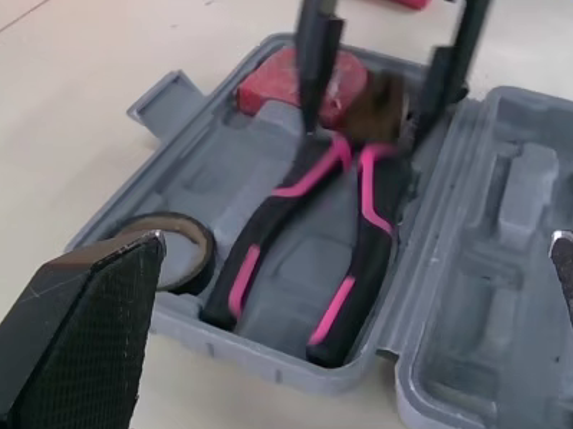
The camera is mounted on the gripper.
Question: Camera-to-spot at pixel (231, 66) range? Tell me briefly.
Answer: About 334 mm from the camera.

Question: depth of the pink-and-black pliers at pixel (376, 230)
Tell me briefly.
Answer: 221 mm.

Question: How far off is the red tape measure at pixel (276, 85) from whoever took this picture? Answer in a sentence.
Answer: The depth is 292 mm.

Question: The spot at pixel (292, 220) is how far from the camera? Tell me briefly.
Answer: 235 mm.

